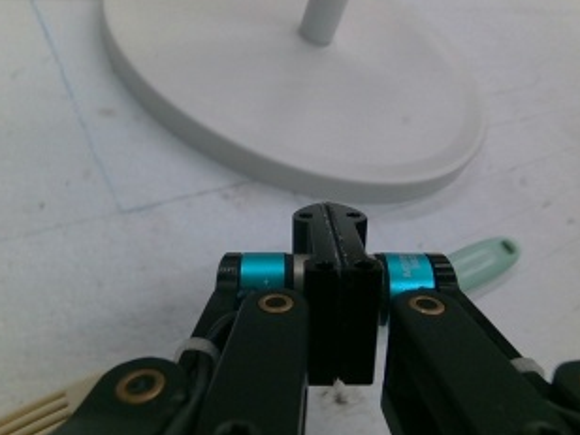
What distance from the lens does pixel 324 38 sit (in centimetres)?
21.4

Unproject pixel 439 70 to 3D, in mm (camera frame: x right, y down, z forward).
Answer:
(89, -87, 243)

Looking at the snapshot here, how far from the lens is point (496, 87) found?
281 millimetres

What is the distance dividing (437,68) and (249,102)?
13.5 cm

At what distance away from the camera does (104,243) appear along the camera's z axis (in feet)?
0.410

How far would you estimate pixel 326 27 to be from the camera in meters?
0.209

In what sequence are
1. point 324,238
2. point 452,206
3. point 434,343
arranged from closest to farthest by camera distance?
point 434,343
point 324,238
point 452,206

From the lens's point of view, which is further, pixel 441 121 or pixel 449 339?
pixel 441 121

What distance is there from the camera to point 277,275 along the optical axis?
7.9cm

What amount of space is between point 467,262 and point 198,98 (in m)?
0.125

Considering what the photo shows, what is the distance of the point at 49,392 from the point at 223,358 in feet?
0.225

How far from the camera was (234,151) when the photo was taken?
15.5 centimetres

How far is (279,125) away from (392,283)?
4.11 inches

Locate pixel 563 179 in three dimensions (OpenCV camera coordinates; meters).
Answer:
(0.159, -0.022, 0.236)

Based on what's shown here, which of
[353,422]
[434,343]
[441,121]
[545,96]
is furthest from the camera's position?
[545,96]

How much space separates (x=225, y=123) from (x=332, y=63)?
3.23 inches

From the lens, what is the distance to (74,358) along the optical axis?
0.104m

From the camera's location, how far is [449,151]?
0.642 feet

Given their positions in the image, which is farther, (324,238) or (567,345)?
(567,345)

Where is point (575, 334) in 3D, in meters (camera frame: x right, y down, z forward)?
(0.117, 0.048, 0.166)

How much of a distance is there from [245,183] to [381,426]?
94mm

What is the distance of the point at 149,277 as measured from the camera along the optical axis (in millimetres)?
123

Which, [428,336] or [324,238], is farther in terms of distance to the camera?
[324,238]
